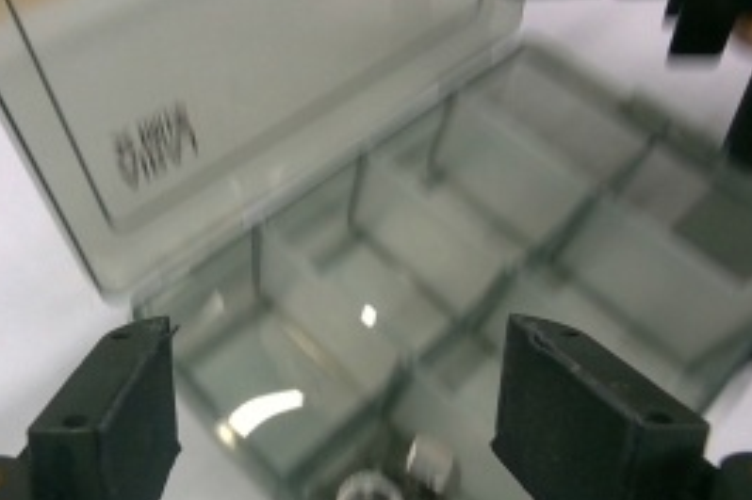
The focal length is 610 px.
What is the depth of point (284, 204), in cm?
19.7
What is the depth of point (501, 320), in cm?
20.7
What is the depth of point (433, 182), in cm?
25.3
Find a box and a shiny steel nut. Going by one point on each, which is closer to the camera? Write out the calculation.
Box: pixel (343, 173), depth ≈ 21.0 cm
Shiny steel nut: pixel (431, 456), depth ≈ 17.7 cm
Depths: 17.7 < 21.0
Closer to the camera: shiny steel nut
